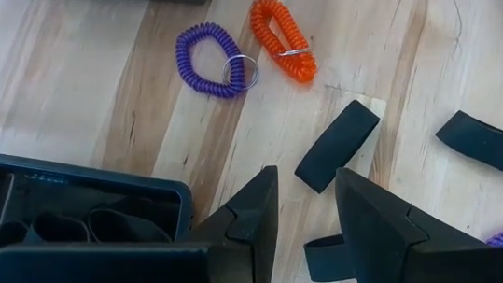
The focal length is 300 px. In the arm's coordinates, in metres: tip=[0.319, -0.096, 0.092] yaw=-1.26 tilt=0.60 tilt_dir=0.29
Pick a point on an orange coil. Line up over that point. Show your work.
Orange coil: pixel (299, 63)
Spot straight below the gripper: (293, 194)
Offset right in the picture ≈ 0.005 m
Offset up in the picture ≈ 0.077 m
Picture right, in the arm's axes = (cos(yaw), sin(yaw)) = (cos(-1.26), sin(-1.26)) = (0.306, -0.952)
Picture up, in the arm's axes = (-sin(yaw), cos(yaw)) = (0.952, 0.306)
Move = offset right × picture right + offset up × picture up = 0.005 × (0.306, -0.952) + 0.077 × (0.952, 0.306) = (0.075, 0.019) m
Target = tip + move = (0.319, -0.096) + (0.075, 0.019) = (0.394, -0.077) m
Distance to move = √(0.075² + 0.019²) = 0.077 m
Already lined up (within 0.02 m)? 0.077 ≥ 0.02, so no
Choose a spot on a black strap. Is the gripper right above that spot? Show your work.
Black strap: pixel (475, 138)
Spot straight below the gripper: (293, 194)
Offset right in the picture ≈ 0.102 m
Offset up in the picture ≈ 0.028 m
Picture right, in the arm's axes = (cos(yaw), sin(yaw)) = (cos(-1.26), sin(-1.26)) = (0.306, -0.952)
Picture up, in the arm's axes = (-sin(yaw), cos(yaw)) = (0.952, 0.306)
Move = offset right × picture right + offset up × picture up = 0.102 × (0.306, -0.952) + 0.028 × (0.952, 0.306) = (0.058, -0.089) m
Target = tip + move = (0.319, -0.096) + (0.058, -0.089) = (0.377, -0.185) m
Distance to move = √(0.058² + (-0.089)²) = 0.106 m
Lined up (within 0.02 m)? 0.106 ≥ 0.02, so no
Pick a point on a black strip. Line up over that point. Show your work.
Black strip: pixel (334, 148)
Spot straight below the gripper: (293, 194)
Offset right in the picture ≈ 0.025 m
Offset up in the picture ≈ 0.026 m
Picture right, in the arm's axes = (cos(yaw), sin(yaw)) = (cos(-1.26), sin(-1.26)) = (0.306, -0.952)
Picture up, in the arm's axes = (-sin(yaw), cos(yaw)) = (0.952, 0.306)
Move = offset right × picture right + offset up × picture up = 0.025 × (0.306, -0.952) + 0.026 × (0.952, 0.306) = (0.032, -0.016) m
Target = tip + move = (0.319, -0.096) + (0.032, -0.016) = (0.351, -0.112) m
Distance to move = √(0.032² + (-0.016)²) = 0.036 m
Already lined up (within 0.02 m)? 0.036 ≥ 0.02, so no
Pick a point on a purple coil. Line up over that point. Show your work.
Purple coil: pixel (199, 32)
Spot straight below the gripper: (293, 194)
Offset right in the picture ≈ -0.061 m
Offset up in the picture ≈ 0.106 m
Picture right, in the arm's axes = (cos(yaw), sin(yaw)) = (cos(-1.26), sin(-1.26)) = (0.306, -0.952)
Picture up, in the arm's axes = (-sin(yaw), cos(yaw)) = (0.952, 0.306)
Move = offset right × picture right + offset up × picture up = -0.061 × (0.306, -0.952) + 0.106 × (0.952, 0.306) = (0.082, 0.091) m
Target = tip + move = (0.319, -0.096) + (0.082, 0.091) = (0.401, -0.005) m
Distance to move = √(0.082² + 0.091²) = 0.122 m
Already lined up (within 0.02 m)? 0.122 ≥ 0.02, so no
